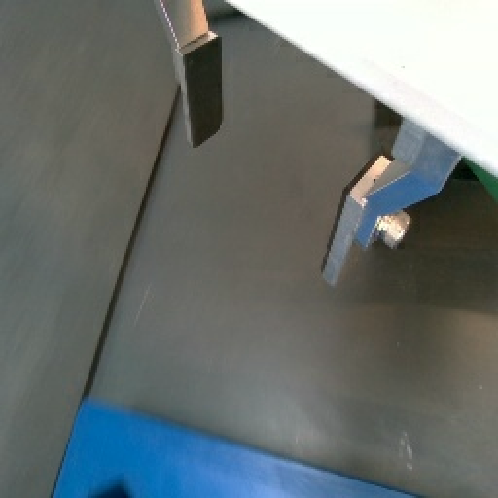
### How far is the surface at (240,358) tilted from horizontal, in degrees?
0 degrees

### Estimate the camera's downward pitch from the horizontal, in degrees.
58 degrees

